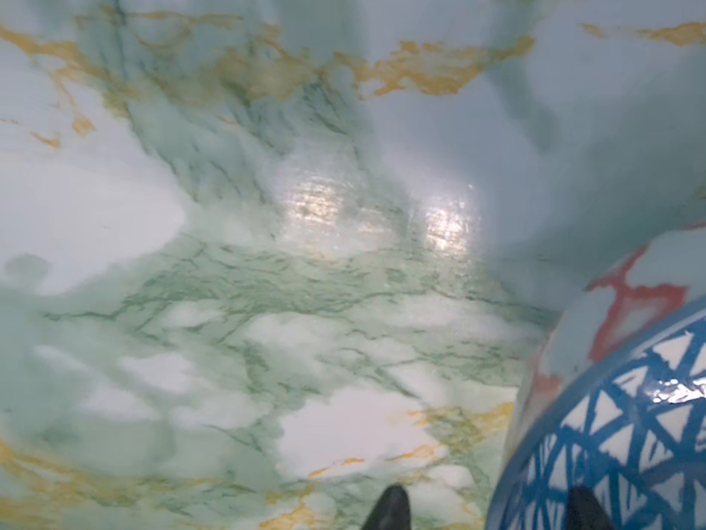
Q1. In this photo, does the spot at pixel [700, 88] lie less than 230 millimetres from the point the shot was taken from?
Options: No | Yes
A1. Yes

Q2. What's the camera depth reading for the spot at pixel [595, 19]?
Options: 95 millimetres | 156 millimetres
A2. 95 millimetres

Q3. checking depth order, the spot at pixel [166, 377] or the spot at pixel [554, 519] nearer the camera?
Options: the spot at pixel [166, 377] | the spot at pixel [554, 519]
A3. the spot at pixel [554, 519]

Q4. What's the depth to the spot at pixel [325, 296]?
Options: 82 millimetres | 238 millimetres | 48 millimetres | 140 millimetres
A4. 140 millimetres

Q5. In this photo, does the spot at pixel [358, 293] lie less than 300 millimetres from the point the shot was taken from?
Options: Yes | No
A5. Yes

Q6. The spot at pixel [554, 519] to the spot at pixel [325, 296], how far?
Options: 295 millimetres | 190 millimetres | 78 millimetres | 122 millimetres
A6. 78 millimetres

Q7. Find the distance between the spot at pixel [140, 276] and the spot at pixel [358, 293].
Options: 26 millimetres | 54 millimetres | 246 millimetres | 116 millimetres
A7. 54 millimetres

